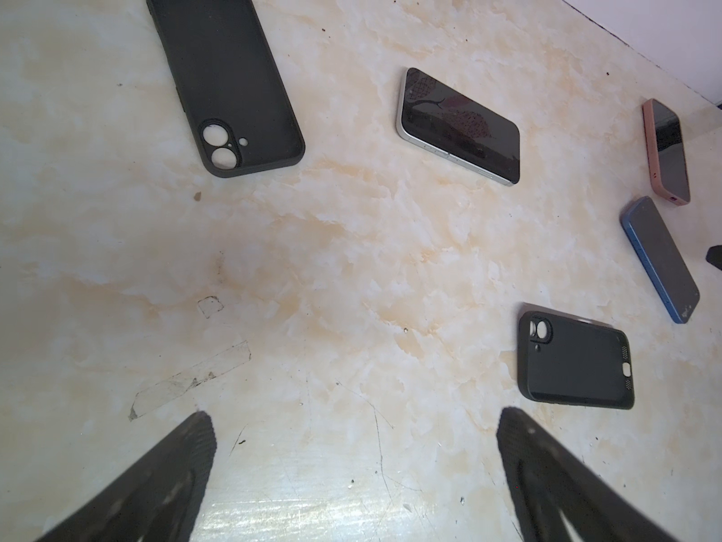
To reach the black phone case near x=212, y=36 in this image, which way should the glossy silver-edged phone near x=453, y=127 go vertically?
Up.
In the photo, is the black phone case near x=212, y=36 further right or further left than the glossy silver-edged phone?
Left.
